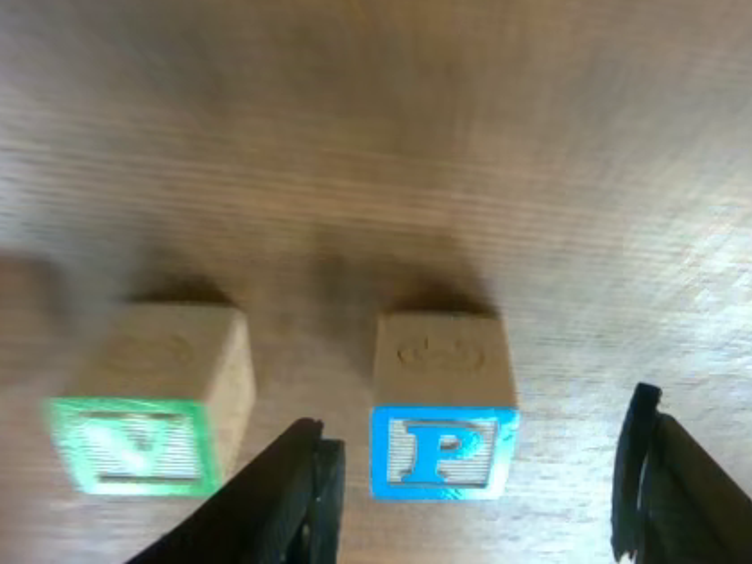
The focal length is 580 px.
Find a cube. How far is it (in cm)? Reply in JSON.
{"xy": [151, 412], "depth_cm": 11.6}
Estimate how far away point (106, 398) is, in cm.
11.4
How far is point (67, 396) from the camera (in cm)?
11.4
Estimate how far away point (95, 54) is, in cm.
10.9
